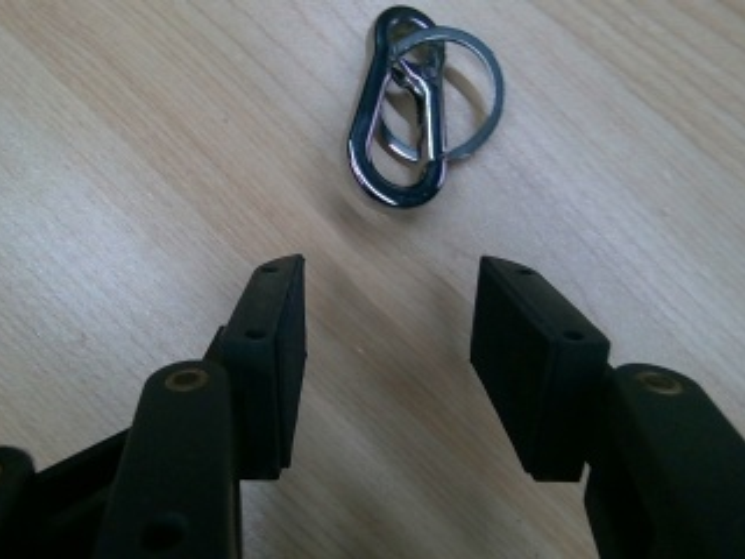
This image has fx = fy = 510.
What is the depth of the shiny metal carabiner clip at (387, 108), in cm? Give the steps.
Physical span: about 1.9 cm
Endpoints: (356, 109), (442, 107)
Apparent span = sqrt((442 - 356)^2 + (109 - 107)^2) = 86 px
Distance = focal length * physical span / apparent span = 510 * 1.9 / 86 = 11.3 cm
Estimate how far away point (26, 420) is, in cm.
11.4
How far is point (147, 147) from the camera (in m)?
0.12
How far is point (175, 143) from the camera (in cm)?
11.8
